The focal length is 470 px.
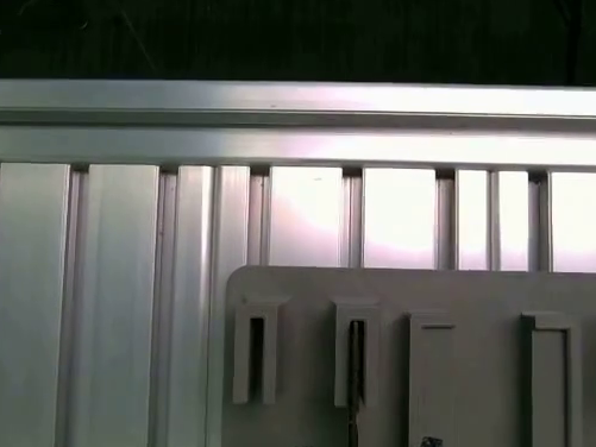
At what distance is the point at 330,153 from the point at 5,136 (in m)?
0.142

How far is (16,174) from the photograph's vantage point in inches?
8.21

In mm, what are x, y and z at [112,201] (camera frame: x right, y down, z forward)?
(-80, -9, 206)

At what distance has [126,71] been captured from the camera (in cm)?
105.0

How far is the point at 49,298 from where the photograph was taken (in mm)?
202

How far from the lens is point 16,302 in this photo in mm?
202

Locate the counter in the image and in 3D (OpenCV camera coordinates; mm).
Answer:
(79,315), at (-93, 39, 201)

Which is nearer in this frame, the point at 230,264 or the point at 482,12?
the point at 230,264

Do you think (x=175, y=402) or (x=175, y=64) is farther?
(x=175, y=64)

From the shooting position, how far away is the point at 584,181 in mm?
197

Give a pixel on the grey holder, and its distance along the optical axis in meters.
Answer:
[476,375], 0.182 meters

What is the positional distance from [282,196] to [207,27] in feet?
3.159

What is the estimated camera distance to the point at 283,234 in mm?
200

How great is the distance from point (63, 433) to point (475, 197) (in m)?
0.201

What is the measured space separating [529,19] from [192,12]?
737 millimetres

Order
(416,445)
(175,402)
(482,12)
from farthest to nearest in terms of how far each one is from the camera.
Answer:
(482,12) → (175,402) → (416,445)

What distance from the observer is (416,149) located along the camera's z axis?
0.201m

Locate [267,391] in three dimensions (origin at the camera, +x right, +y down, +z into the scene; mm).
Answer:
(-11, 60, 165)

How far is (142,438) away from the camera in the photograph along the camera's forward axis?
0.193 meters
